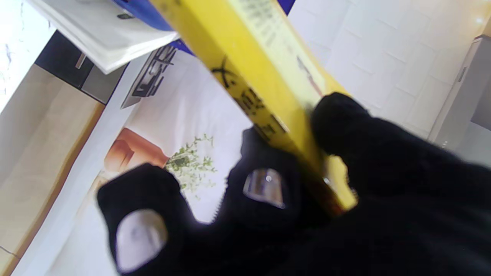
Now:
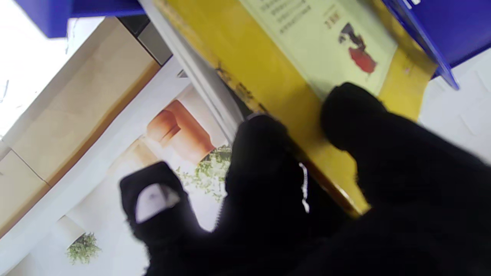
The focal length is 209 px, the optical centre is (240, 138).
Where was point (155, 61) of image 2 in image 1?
[99, 102]
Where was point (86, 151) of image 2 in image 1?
[51, 205]
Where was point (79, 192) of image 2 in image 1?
[51, 251]
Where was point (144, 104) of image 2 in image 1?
[98, 141]
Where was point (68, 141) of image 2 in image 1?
[33, 200]
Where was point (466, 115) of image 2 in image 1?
[360, 54]
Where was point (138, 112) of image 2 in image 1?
[94, 151]
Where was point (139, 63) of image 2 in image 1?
[85, 108]
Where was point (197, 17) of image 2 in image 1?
out of view
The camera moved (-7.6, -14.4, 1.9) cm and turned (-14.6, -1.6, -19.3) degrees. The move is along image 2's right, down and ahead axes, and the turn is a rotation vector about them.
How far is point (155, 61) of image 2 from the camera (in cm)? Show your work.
In image 1: (99, 102)
Lens distortion: small
Corrected for the turn = (99, 102) rotated by (14.6, 1.6, 19.3) degrees = (123, -4)
Shift in y = -4 - 61 = -65 px
Pixels from centre = -4 - 138 = -142 px
Depth = (focal length × move down - pixels from centre × move ahead) / shift = (209 × (-14.4) - (-142) × 1.9) / (-65) = (-3009.6 - (-269.8)) / (-65) = -2739.8 / (-65) = 42.2 cm
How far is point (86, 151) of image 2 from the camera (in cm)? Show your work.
In image 1: (51, 205)
Lens distortion: small
Corrected for the turn = (51, 205) rotated by (14.6, 1.6, 19.3) degrees = (61, 88)
Shift in y = 88 - 151 = -63 px
Pixels from centre = 88 - 138 = -50 px
Depth = (focal length × move down - pixels from centre × move ahead) / shift = (209 × (-14.4) - (-50) × 1.9) / (-63) = (-3009.6 - (-95)) / (-63) = -2914.6 / (-63) = 46.3 cm
